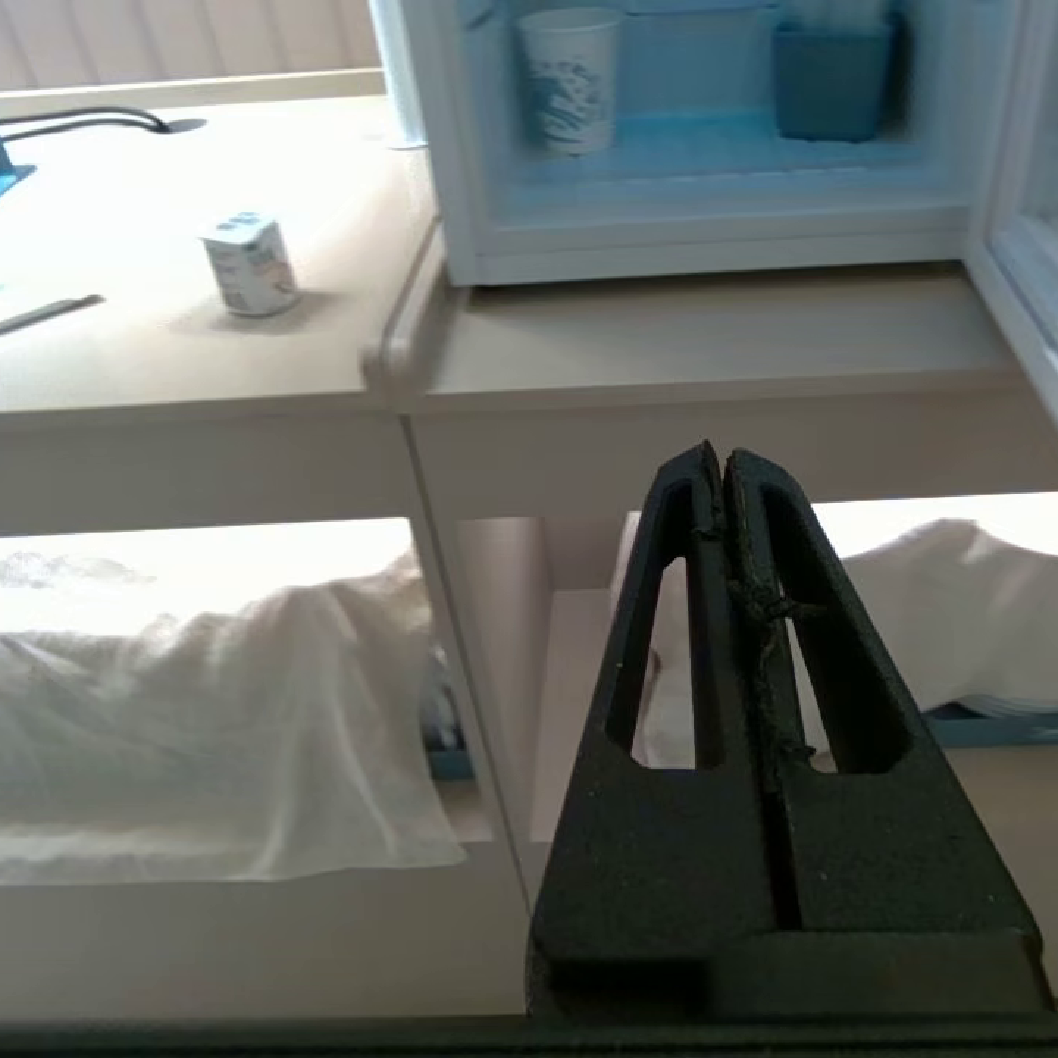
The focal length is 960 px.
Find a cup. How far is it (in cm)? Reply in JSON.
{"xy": [557, 46], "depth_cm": 67.0}
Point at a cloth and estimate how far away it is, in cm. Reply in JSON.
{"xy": [60, 707], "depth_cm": 90.3}
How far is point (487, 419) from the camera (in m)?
0.586
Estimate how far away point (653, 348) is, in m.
0.599
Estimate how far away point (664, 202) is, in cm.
64.5
